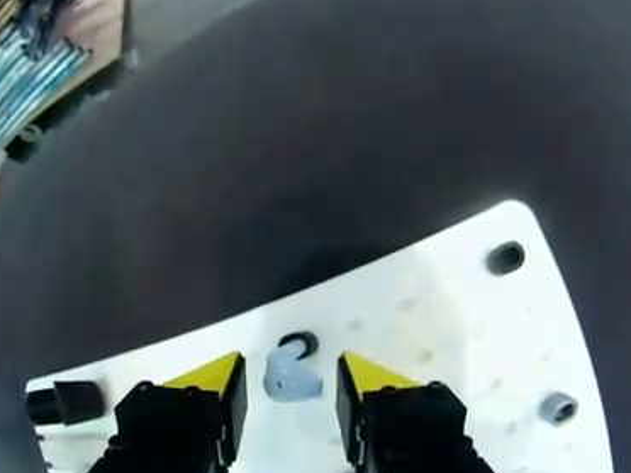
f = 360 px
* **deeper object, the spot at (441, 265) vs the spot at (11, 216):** the spot at (11, 216)
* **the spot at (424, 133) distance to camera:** 14.3 cm
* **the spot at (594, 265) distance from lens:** 11.1 cm
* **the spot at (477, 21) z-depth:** 14.9 cm
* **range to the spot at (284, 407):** 12.5 cm
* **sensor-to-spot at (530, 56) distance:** 13.7 cm
